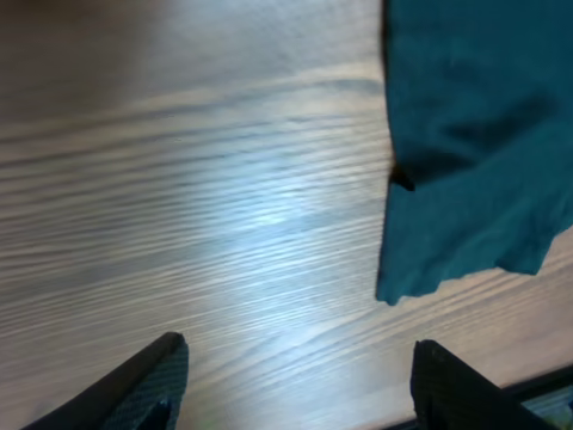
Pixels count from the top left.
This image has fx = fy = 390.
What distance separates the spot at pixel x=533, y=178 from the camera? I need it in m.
approx. 0.216 m
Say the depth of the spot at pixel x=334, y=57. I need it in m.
approx. 0.150 m
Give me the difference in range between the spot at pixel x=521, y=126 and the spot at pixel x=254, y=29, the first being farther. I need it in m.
approx. 0.053 m
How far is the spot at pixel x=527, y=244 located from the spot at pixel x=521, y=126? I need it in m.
approx. 0.099 m
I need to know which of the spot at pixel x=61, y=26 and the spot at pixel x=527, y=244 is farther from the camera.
the spot at pixel x=527, y=244
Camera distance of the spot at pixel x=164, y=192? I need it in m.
approx. 0.168 m
